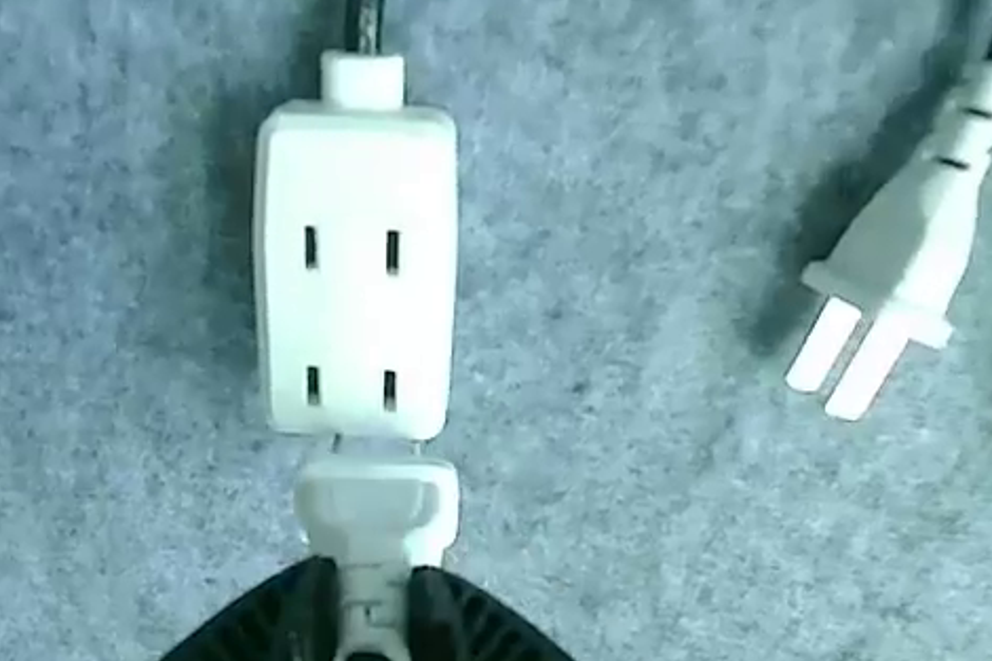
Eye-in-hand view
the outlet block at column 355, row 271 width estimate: 30 millimetres
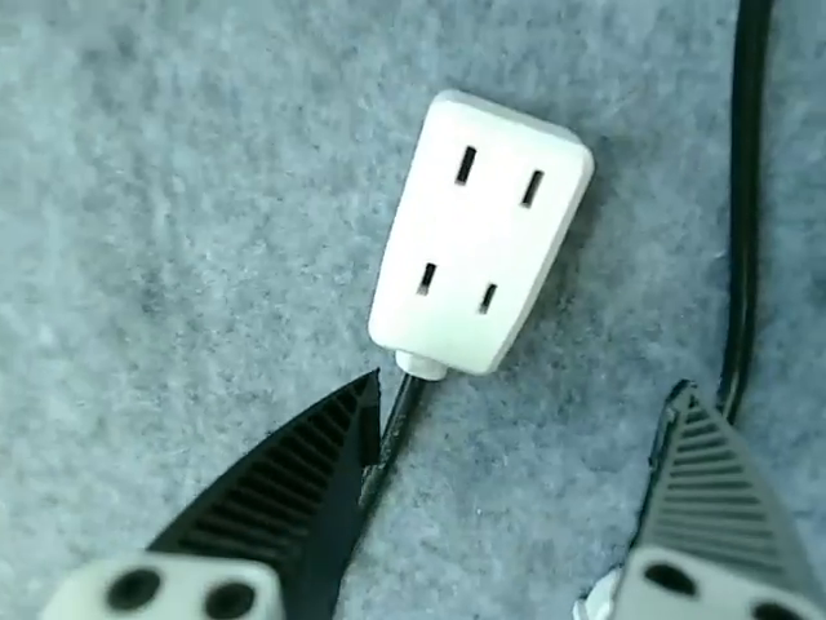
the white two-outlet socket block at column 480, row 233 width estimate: 31 millimetres
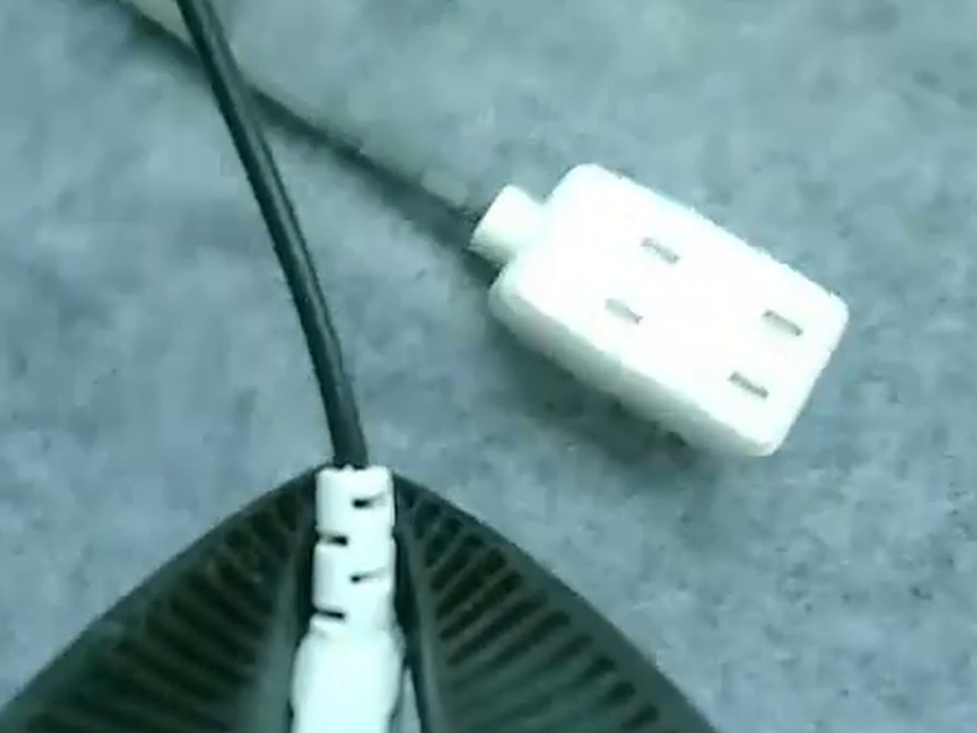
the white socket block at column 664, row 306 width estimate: 32 millimetres
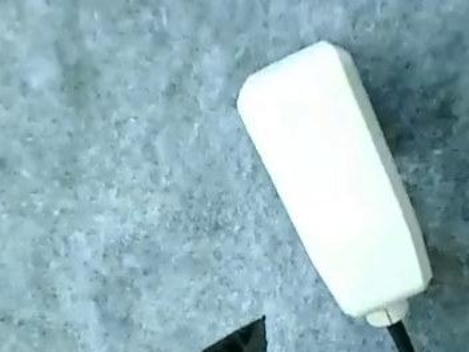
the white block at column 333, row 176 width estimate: 22 millimetres
